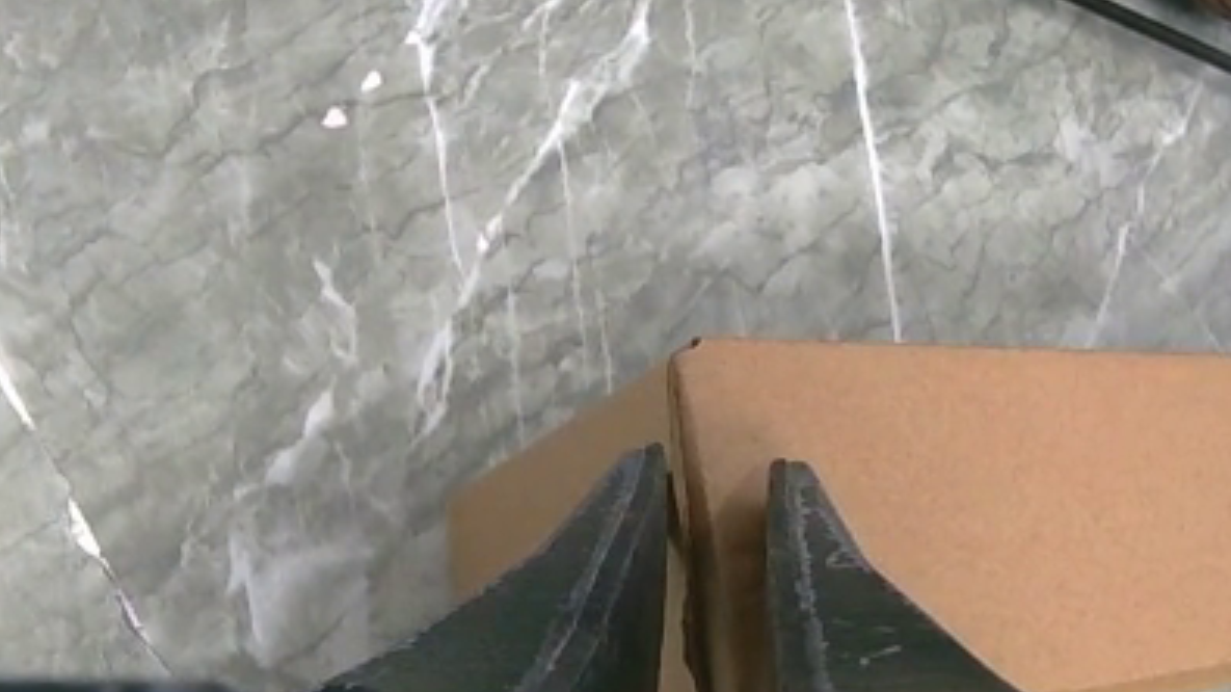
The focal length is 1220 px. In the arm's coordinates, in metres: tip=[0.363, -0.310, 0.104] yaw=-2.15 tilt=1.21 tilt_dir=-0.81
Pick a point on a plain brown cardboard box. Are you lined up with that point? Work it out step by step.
Plain brown cardboard box: at (1139, 528)
Going straight down, the gripper lands at: (717, 486)
Error right in the picture ≈ 0.067 m
Error up in the picture ≈ -0.002 m
Picture right, in the arm's axes = (cos(yaw), sin(yaw)) = (cos(-2.15), sin(-2.15)) = (-0.547, -0.837)
Picture up, in the arm's axes = (-sin(yaw), cos(yaw)) = (0.837, -0.547)
Move = error right · picture right + error up · picture up = 0.067 · (-0.547, -0.837) + (-0.002) · (0.837, -0.547) = (-0.038, -0.055) m
New position = tip + move = (0.363, -0.310) + (-0.038, -0.055) = (0.325, -0.365) m
Distance to move = √((-0.038)² + (-0.055)²) = 0.067 m
Lined up (within 0.02 m)? 0.067 ≥ 0.02, so no
